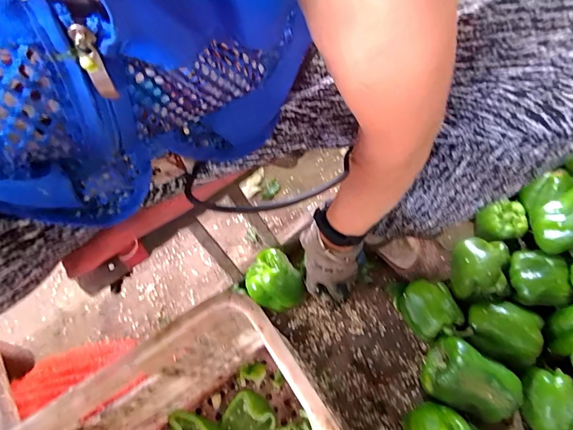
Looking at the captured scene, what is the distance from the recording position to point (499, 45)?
280 millimetres

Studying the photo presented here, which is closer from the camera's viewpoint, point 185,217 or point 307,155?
point 185,217

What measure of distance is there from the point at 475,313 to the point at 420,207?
191mm

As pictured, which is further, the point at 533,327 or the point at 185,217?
the point at 533,327

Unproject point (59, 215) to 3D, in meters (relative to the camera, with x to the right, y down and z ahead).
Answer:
(-0.152, 0.000, 0.268)

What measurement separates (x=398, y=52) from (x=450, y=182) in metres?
0.261

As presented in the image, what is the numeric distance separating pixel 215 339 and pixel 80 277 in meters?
0.152

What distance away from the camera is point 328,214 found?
0.448 m

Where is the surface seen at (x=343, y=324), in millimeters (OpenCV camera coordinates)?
(96, 182, 613)

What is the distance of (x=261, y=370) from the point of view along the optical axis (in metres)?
0.587

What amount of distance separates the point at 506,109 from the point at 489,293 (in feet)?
1.159

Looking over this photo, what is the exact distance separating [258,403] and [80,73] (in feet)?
1.678

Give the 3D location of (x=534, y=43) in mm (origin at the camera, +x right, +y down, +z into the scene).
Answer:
(189, -131, 270)

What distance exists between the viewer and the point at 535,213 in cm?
54.5

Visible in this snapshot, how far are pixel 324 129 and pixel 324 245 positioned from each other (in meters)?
0.195

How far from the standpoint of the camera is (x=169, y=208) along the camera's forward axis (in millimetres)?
384

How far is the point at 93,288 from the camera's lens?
396 mm

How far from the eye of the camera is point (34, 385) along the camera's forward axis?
2.005 feet

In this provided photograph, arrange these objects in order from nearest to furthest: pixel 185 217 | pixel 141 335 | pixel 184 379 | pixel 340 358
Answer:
pixel 185 217 < pixel 184 379 < pixel 340 358 < pixel 141 335

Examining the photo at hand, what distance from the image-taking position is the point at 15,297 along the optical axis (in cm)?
33.0

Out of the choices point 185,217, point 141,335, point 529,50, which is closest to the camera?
point 529,50

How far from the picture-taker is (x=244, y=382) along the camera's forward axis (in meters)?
0.583

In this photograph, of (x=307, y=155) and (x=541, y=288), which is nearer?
(x=541, y=288)
